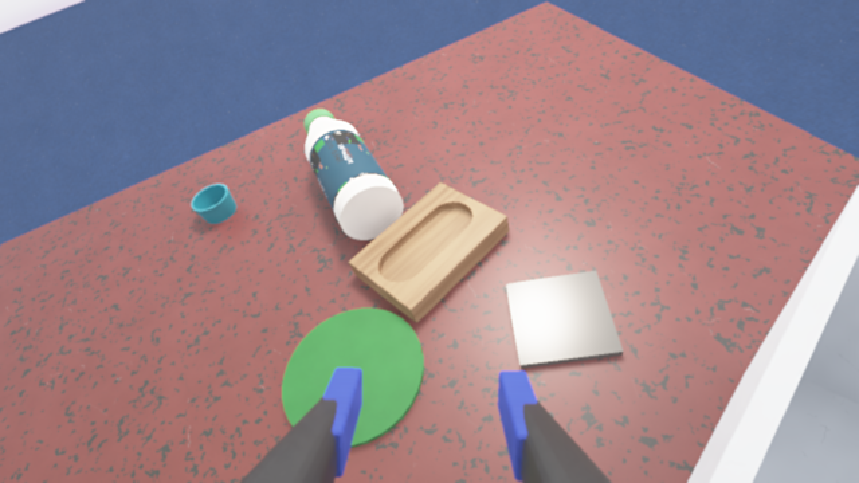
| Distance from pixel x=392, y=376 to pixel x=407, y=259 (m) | 0.088 |
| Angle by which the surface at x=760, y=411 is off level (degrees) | 0 |
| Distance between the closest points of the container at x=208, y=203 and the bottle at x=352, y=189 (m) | 0.079 |
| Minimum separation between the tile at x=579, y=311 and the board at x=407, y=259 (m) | 0.031 |
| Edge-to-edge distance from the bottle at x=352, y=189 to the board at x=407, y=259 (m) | 0.005 |
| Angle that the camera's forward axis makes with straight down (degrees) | 43 |
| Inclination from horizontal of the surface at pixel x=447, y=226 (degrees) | 0 |
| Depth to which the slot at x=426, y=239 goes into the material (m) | 0.007 |
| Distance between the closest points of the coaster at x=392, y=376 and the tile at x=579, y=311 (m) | 0.059 |
